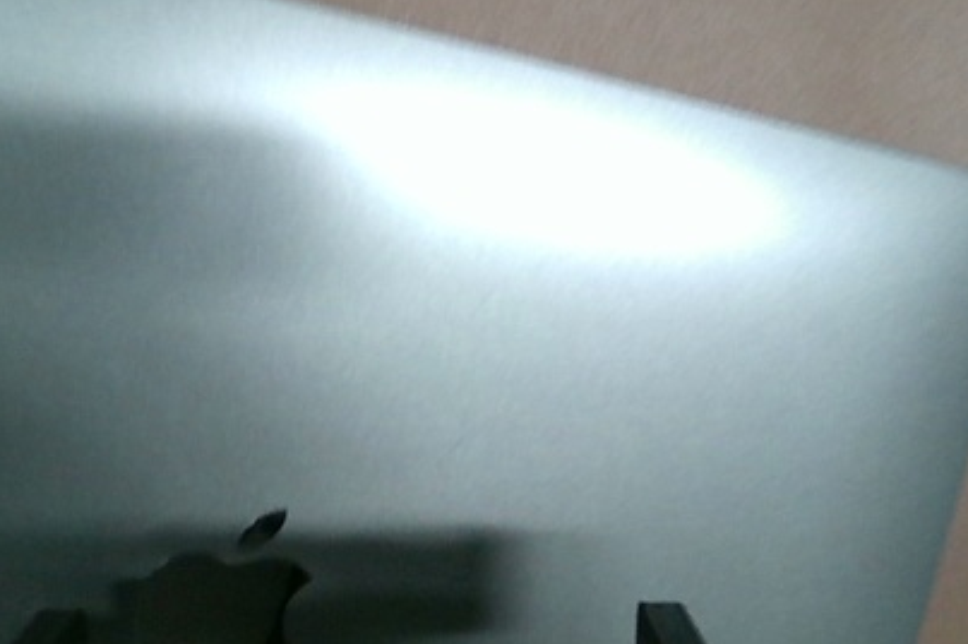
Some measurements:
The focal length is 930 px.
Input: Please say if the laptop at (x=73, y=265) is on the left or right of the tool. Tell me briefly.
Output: To reach the laptop at (x=73, y=265), the hand has to go left.
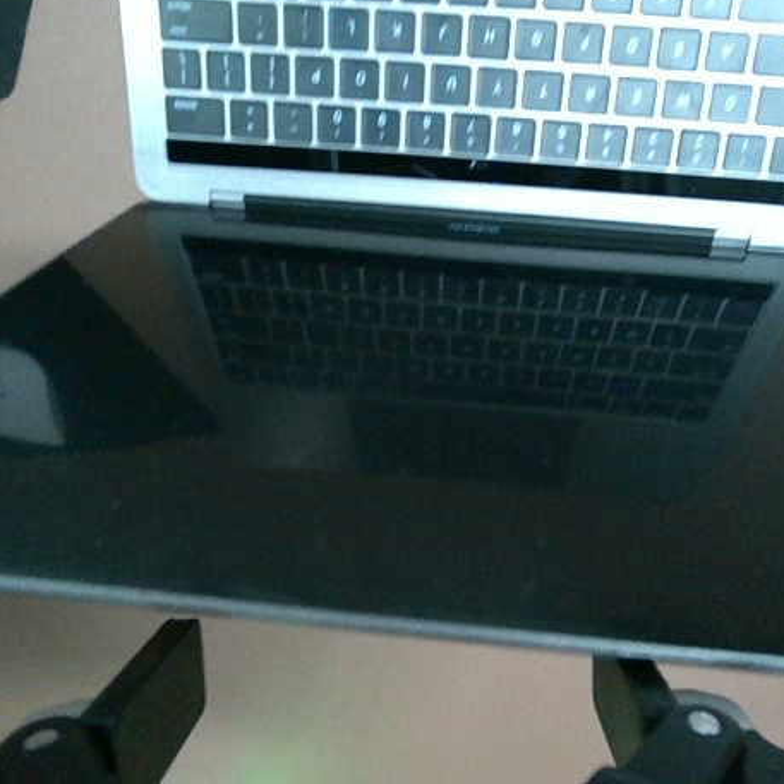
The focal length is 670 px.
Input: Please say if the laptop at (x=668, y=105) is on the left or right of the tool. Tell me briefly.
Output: To reach the laptop at (x=668, y=105), the hand has to go right.
